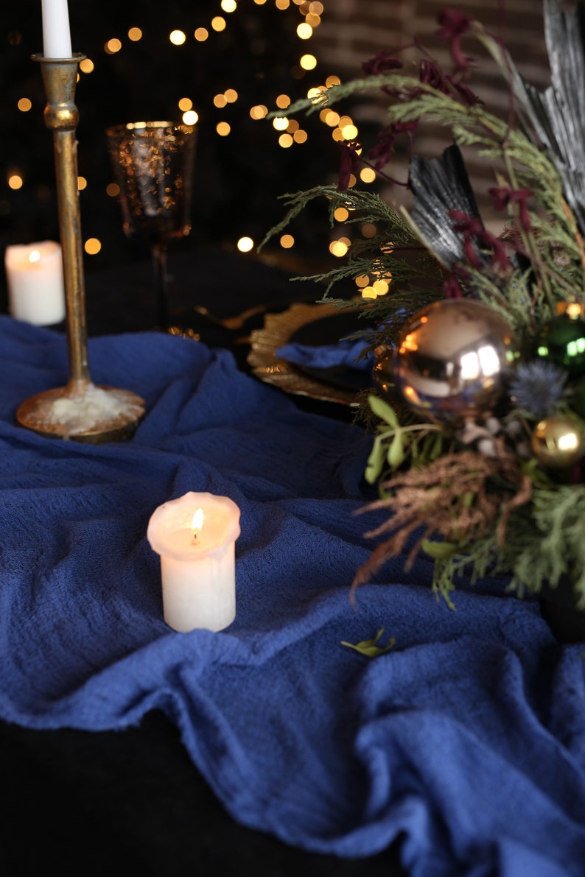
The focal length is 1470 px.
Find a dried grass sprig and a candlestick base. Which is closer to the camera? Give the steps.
Dried grass sprig: at (446, 505), depth ≈ 87.3 cm
Candlestick base: at (83, 413), depth ≈ 123.9 cm
Comparison: 87.3 < 123.9
Closer: dried grass sprig
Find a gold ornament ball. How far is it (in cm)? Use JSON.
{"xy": [454, 359], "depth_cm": 87.3}
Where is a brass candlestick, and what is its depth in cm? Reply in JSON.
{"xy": [79, 390], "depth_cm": 125.8}
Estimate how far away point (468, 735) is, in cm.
86.2
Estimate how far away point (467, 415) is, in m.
0.887
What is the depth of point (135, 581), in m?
1.012
